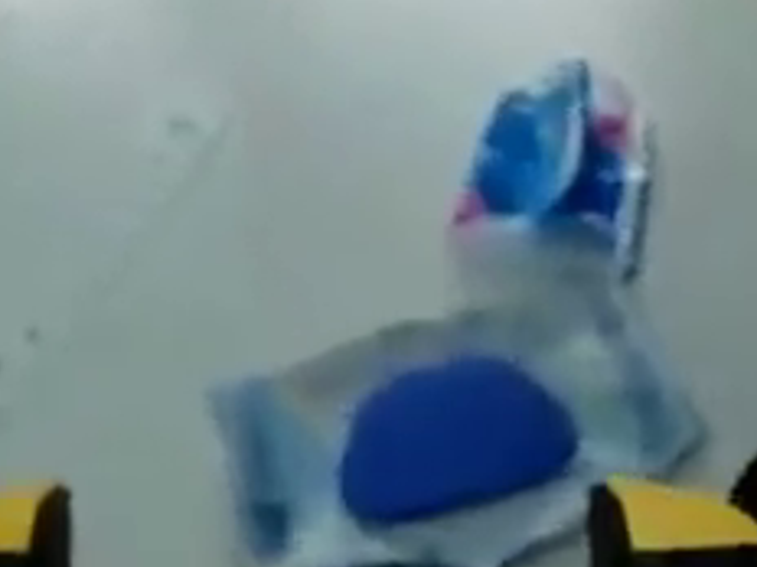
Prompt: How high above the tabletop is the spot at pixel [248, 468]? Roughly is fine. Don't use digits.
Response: two centimetres

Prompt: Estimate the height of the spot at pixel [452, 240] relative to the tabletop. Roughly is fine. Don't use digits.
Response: zero centimetres

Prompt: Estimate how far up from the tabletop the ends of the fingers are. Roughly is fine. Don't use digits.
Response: nineteen centimetres

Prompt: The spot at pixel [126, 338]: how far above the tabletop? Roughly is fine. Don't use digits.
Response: zero centimetres

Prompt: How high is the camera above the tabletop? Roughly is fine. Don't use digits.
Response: thirty-one centimetres

